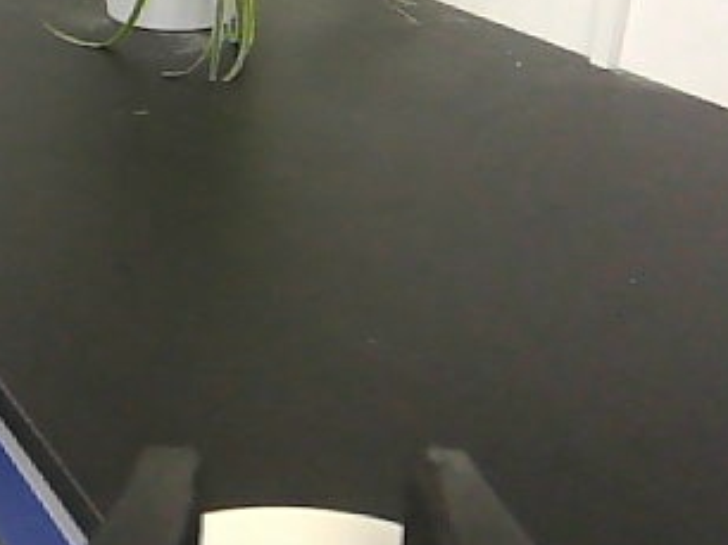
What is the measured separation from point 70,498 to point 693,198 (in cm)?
55.6

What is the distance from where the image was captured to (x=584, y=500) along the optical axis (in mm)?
583

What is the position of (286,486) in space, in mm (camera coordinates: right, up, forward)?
(-38, -104, 574)

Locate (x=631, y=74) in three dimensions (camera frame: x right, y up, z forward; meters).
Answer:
(0.268, 0.199, 1.198)

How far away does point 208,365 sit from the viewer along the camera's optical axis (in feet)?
2.180

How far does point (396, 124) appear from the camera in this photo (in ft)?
3.353

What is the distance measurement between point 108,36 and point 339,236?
50.2 centimetres

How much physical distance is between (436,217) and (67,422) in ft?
1.138

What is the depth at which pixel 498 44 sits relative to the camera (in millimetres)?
1261

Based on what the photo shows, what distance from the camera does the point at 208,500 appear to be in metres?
0.563

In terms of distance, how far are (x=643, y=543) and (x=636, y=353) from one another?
6.90 inches

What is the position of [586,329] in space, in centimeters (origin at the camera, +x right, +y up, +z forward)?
(13.6, -3.5, 73.0)

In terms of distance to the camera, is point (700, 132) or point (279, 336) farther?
point (700, 132)

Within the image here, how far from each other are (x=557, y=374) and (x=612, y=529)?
0.441 ft

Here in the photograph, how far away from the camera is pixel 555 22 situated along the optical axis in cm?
127.8

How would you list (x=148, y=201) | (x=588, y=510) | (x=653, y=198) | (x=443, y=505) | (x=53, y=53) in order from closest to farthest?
(x=443, y=505) < (x=588, y=510) < (x=148, y=201) < (x=653, y=198) < (x=53, y=53)

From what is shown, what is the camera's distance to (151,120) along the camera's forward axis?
3.264 feet

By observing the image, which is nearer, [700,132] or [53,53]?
[700,132]

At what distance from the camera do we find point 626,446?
0.625 m

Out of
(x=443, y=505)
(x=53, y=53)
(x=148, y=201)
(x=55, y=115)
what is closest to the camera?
(x=443, y=505)

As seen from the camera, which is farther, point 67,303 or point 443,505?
point 67,303

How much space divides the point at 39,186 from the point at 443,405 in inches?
14.98

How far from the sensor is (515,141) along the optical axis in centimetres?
100.6
